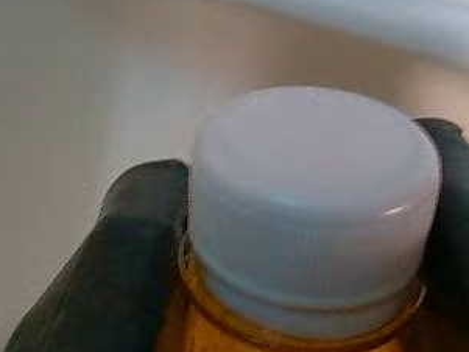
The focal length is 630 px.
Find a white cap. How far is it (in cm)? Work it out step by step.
Pixel: (315, 179)
Endpoints: (190, 192), (427, 231)
Span in pixels = √((427 − 190)² + (231 − 192)²) = 240 px
Physical span ≈ 2.5 cm
Depth = focal length × physical span / span in pixels = 630 × 2.5 / 240 = 6.6 cm
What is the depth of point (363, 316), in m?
0.07
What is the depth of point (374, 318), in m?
0.07
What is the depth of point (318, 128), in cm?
7.4
